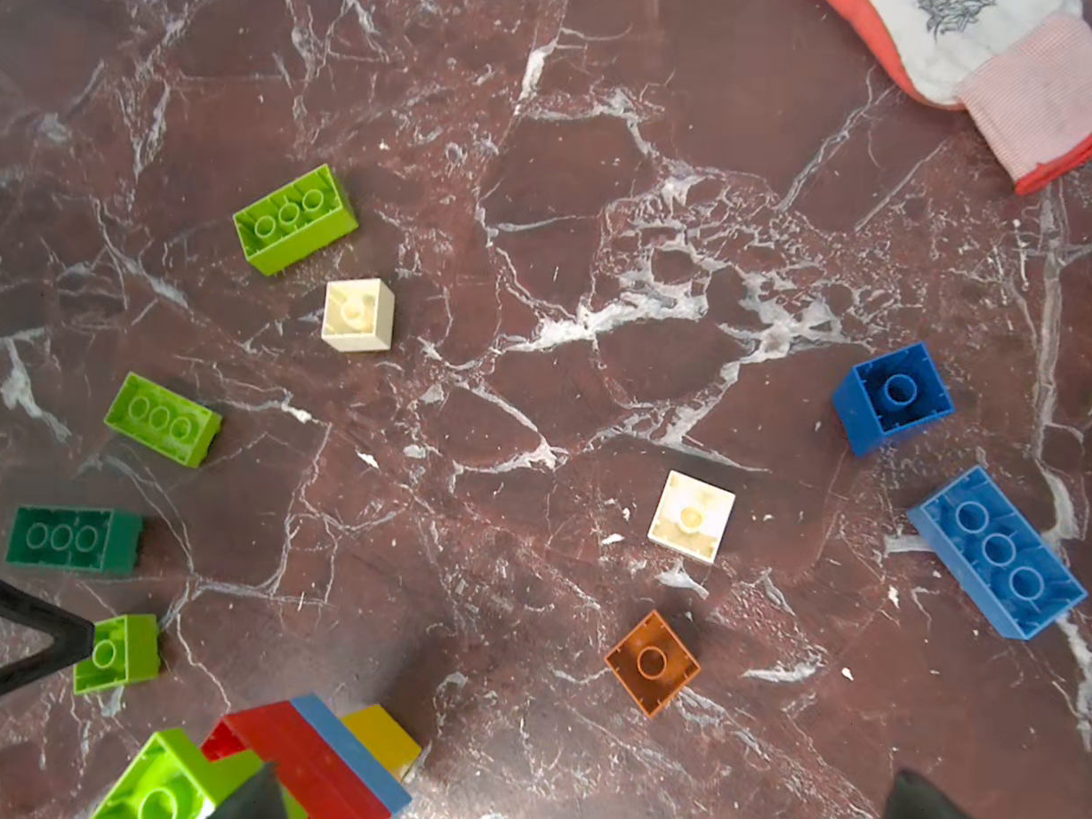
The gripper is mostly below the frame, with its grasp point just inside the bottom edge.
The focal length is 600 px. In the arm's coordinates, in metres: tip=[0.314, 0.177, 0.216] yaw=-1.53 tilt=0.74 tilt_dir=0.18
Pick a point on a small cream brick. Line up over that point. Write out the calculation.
Small cream brick: pixel (359, 300)
Going straight down, the gripper lands at: (634, 697)
Offset right in the image ≈ -0.150 m
Offset up in the image ≈ 0.192 m
Image right, in the arm's axes = (cos(yaw), sin(yaw)) = (cos(-1.53), sin(-1.53)) = (0.041, -0.999)
Image up, in the arm's axes = (-sin(yaw), cos(yaw)) = (0.999, 0.041)
Move = offset right × image right + offset up × image up = -0.150 × (0.041, -0.999) + 0.192 × (0.999, 0.041) = (0.186, 0.158) m
Target = tip + move = (0.314, 0.177) + (0.186, 0.158) = (0.500, 0.335) m
Distance to move = √(0.186² + 0.158²) = 0.244 m
Lined up already (within 0.02 m)? 0.244 ≥ 0.02, so no
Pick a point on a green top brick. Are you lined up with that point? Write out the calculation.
Green top brick: pixel (301, 218)
Going straight down, the gripper lands at: (634, 697)
Offset right in the image ≈ -0.192 m
Offset up in the image ≈ 0.244 m
Image right, in the arm's axes = (cos(yaw), sin(yaw)) = (cos(-1.53), sin(-1.53)) = (0.041, -0.999)
Image up, in the arm's axes = (-sin(yaw), cos(yaw)) = (0.999, 0.041)
Move = offset right × image right + offset up × image up = -0.192 × (0.041, -0.999) + 0.244 × (0.999, 0.041) = (0.236, 0.202) m
Target = tip + move = (0.314, 0.177) + (0.236, 0.202) = (0.550, 0.379) m
Distance to move = √(0.236² + 0.202²) = 0.311 m
Lined up (within 0.02 m)? 0.311 ≥ 0.02, so no
